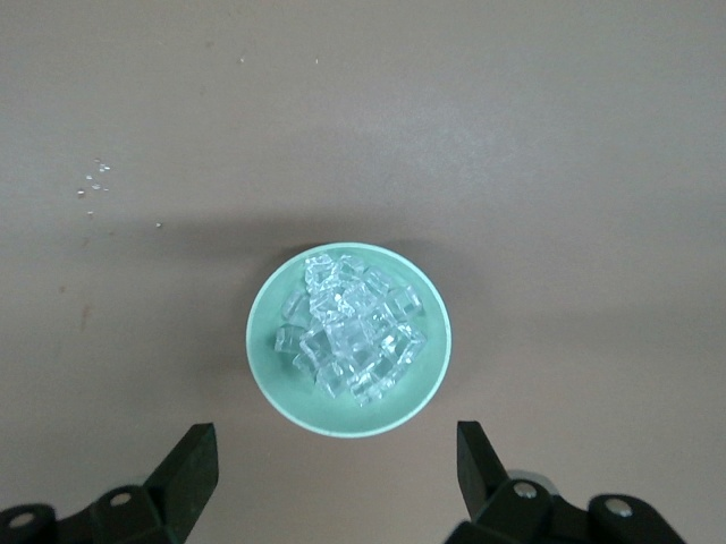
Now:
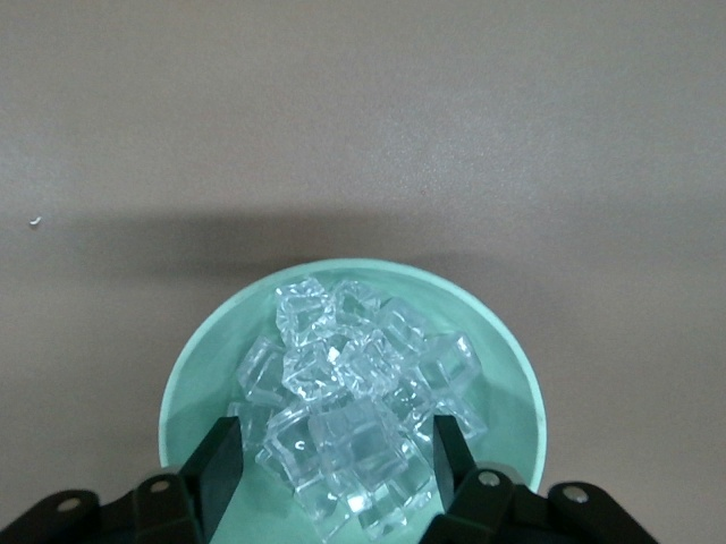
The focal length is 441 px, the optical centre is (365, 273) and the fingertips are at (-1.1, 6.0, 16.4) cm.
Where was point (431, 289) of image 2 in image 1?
[393, 261]
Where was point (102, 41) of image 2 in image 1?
[200, 119]
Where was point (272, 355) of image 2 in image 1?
[303, 298]
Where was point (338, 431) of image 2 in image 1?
[340, 337]
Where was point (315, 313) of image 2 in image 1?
[327, 273]
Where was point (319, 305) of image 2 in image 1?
[329, 268]
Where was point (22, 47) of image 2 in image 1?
[155, 126]
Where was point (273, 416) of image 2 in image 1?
[303, 334]
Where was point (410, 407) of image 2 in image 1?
[381, 325]
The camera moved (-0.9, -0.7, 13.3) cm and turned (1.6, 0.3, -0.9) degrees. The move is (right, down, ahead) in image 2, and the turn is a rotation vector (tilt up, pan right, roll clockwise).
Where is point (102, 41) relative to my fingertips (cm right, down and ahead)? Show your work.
Match in image 1: (200, 119)
Lens distortion: small
With the camera's turn undone = (200, 119) rotated by (-1.6, -0.3, 0.9) degrees = (201, 130)
Disparity in x = 201 − 102 = 99 px
Pixels from centre = 201 − 365 = -164 px
Depth = (focal length × move right − pixels from centre × move ahead) / disparity = (441 × (-0.9) − (-164) × 13.3) / 99 = (-396.9 − (-2181.2)) / 99 = 1784.3 / 99 = 18.0 cm
Right of the camera ≈ -10.9 cm
Down from the camera ≈ -9.6 cm
From the fingertips = (right, down, depth) − fingertips = (-10.9, -9.6, 18.0) − (-1.1, 6.0, 16.4) = (-9.8, -15.6, 1.6) cm
Between the fingers? no
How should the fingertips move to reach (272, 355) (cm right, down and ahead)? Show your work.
Match in image 1: (303, 298)
Lens distortion: small
With the camera's turn undone = (303, 298) rotated by (-1.6, -0.3, 0.9) degrees = (300, 309)
Disparity in y = 309 − 355 = -46 px
Pixels from centre = 309 − 273 = 36 px
Depth = (focal length × move down − pixels from centre × move ahead) / disparity = (441 × (-0.7) − 36 × 13.3) / (-46) = (-308.7 − 478.8) / (-46) = -787.5 / (-46) = 17.1 cm
Right of the camera = (x − centre x) × depth / focal length = (272 − 365) × 17.1 / 441 = -3.6 cm
Down from the camera = (y − centre y) × depth / focal length = (355 − 273) × 17.1 / 441 = 3.2 cm
From the fingertips = (right, down, depth) − fingertips = (-3.6, 3.2, 17.1) − (-1.1, 6.0, 16.4) = (-2.5, -2.8, 0.7) cm
Between the fingers? no
